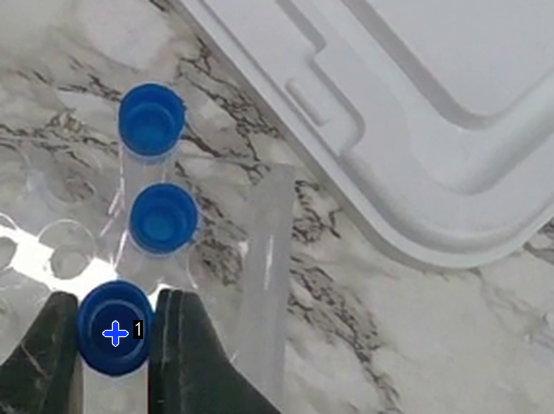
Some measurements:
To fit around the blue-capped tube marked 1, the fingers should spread 11 mm.
